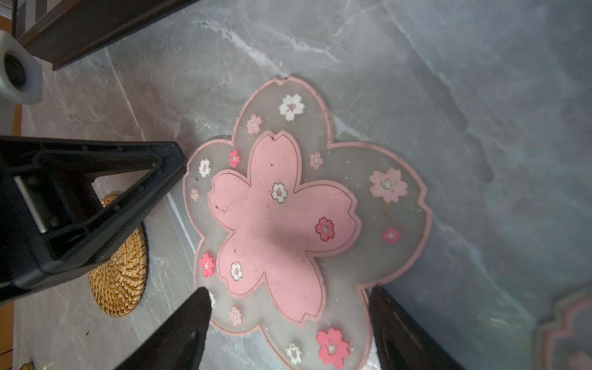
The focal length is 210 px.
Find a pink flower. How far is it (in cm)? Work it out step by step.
Pixel: (389, 188)
Edge pixels: (387, 170), (389, 202)
Span in the image = √((389 - 387)² + (202 - 170)²) = 32 px
Actual span ≈ 1.4 cm
Depth = focal length × actual span / span in the image = 210 × 1.4 / 32 = 9.2 cm
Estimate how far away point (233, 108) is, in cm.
13.9
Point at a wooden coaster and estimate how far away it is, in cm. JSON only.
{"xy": [118, 279], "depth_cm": 19.4}
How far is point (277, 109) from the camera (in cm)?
12.3
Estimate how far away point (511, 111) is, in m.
0.08
